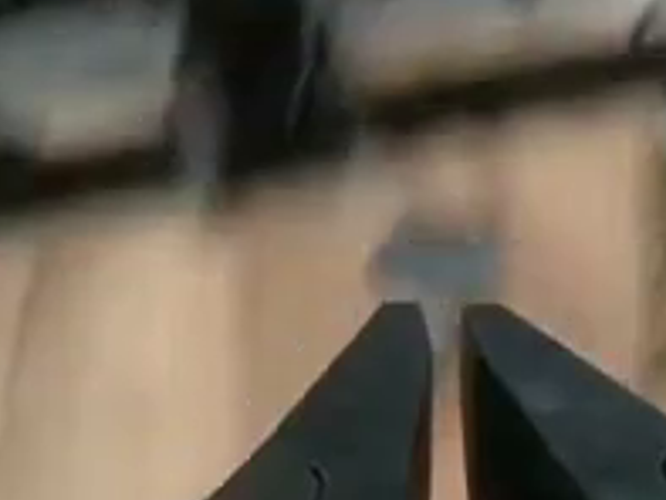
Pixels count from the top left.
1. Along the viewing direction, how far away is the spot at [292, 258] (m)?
That's 0.634 m.
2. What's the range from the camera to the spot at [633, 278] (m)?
Maybe 0.570 m.
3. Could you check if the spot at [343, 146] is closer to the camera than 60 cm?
no
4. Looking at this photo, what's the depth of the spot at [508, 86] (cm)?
Depth: 74.8 cm.
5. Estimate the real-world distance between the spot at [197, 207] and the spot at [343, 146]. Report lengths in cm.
Approximately 10.4 cm.
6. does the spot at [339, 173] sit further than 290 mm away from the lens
yes
